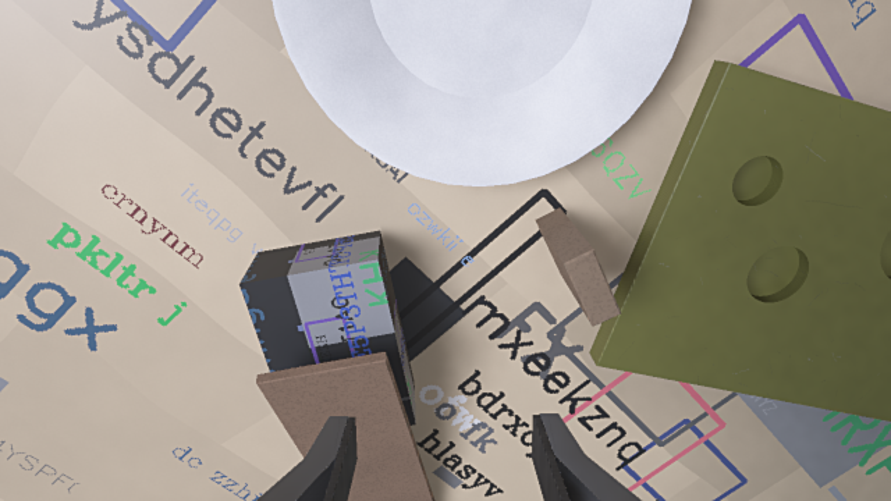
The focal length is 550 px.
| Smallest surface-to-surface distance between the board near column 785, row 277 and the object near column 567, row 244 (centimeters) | 2.2 |
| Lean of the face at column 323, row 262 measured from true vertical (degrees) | 1 |
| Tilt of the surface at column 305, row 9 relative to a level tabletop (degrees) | 19 |
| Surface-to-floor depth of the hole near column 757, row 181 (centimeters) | 0.8 |
